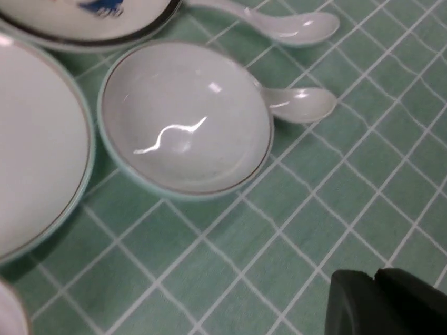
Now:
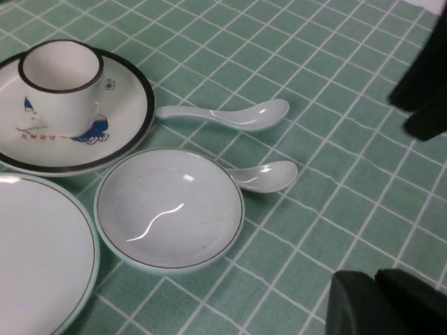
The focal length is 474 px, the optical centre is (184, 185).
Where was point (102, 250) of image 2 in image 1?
[98, 152]
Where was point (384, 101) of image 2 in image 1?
[431, 44]
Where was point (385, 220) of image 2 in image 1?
[409, 178]
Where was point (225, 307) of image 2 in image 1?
[226, 246]
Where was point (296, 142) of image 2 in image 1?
[333, 70]
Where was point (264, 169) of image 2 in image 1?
[299, 94]
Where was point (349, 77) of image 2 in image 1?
[400, 7]
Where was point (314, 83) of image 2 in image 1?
[362, 4]
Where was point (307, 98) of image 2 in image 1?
[353, 20]
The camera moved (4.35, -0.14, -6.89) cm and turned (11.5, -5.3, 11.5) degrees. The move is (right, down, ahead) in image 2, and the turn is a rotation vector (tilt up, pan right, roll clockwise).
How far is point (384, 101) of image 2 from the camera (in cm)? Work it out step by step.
Match in image 1: (431, 44)
Lens distortion: small
Corrected for the turn = (431, 44) rotated by (-11.5, 5.3, -11.5) degrees = (451, 88)
Shift in x = 451 - 384 = 67 px
Pixels from centre = 451 - 184 = 267 px
Depth = (focal length * move right - pixels from centre * move ahead) / shift = (474 * 4.35 - 267 * (-6.89)) / 67 = (2061.9 - (-1839.63)) / 67 = 3901.53 / 67 = 58.2 cm
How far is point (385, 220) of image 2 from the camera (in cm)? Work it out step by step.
Match in image 1: (409, 178)
Lens distortion: small
Corrected for the turn = (409, 178) rotated by (-11.5, 5.3, -11.5) degrees = (471, 223)
Shift in x = 471 - 385 = 86 px
Pixels from centre = 471 - 184 = 287 px
Depth = (focal length * move right - pixels from centre * move ahead) / shift = (474 * 4.35 - 287 * (-6.89)) / 86 = (2061.9 - (-1977.43)) / 86 = 4039.33 / 86 = 47.0 cm
